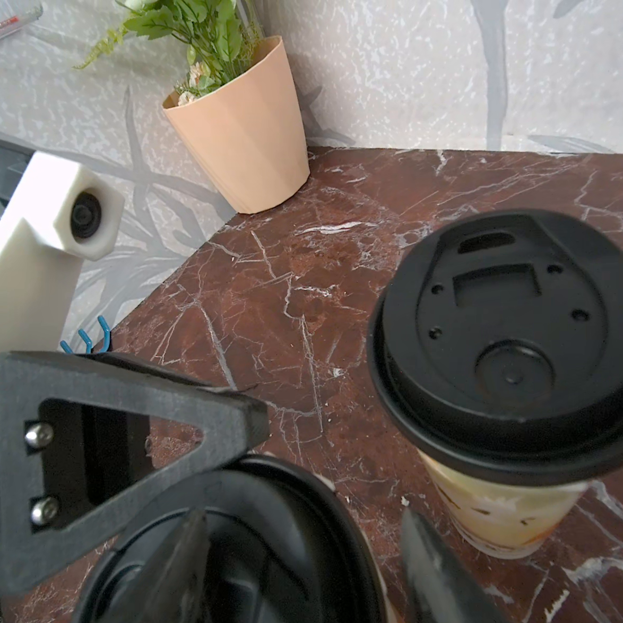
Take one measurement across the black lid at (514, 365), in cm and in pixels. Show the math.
True size ≈ 7.8 cm
Opposite edges: (436, 460), (615, 245)
Size in the image = sqrt((615 - 436)^2 + (460 - 245)^2) = 280 px
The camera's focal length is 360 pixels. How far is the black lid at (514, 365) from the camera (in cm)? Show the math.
Distance from the camera = focal length * true size / size in the image = 360 * 7.8 / 280 = 10.0 cm
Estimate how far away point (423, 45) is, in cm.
47.1
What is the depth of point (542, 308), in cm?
10.4
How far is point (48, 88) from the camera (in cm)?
48.4
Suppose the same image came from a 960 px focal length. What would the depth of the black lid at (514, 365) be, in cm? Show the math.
Distance from the camera = focal length * true size / size in the image = 960 * 7.8 / 280 = 26.7 cm
